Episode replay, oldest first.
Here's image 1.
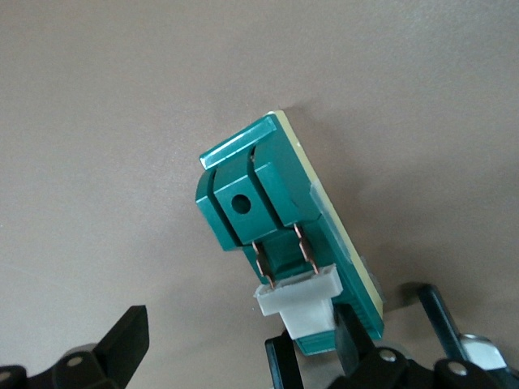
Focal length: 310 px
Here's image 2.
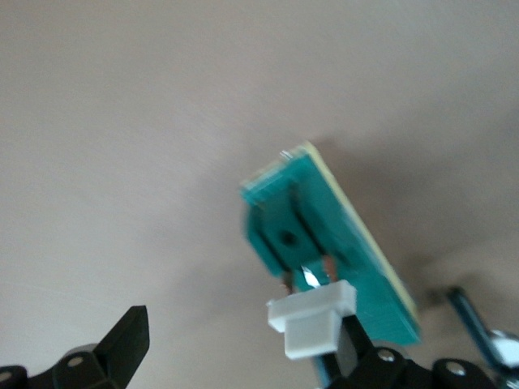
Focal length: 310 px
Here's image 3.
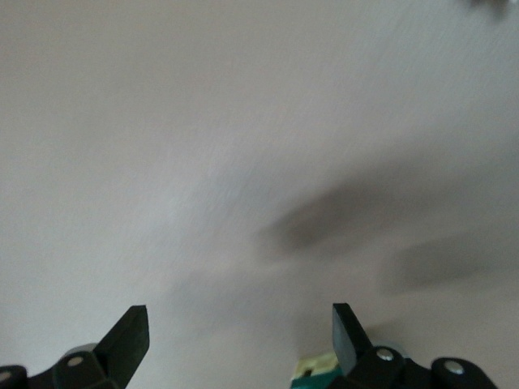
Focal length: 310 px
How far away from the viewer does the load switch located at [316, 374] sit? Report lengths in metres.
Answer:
Roughly 0.185 m.
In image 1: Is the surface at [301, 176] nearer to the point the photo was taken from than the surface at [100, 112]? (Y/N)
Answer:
Y.
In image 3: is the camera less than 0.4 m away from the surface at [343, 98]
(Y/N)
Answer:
Y.
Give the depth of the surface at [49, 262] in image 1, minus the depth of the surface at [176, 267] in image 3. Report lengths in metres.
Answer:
0.037 m.
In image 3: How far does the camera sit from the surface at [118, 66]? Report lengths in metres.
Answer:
Roughly 0.191 m.
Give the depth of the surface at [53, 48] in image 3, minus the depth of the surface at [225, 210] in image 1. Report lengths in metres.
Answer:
0.072 m.
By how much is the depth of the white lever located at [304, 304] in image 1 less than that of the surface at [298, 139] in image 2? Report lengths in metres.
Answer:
0.040 m.
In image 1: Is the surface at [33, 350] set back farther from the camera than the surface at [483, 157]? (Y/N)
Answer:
Y.
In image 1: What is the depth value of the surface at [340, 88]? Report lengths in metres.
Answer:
Roughly 0.149 m.
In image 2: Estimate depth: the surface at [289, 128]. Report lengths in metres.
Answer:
Roughly 0.176 m.
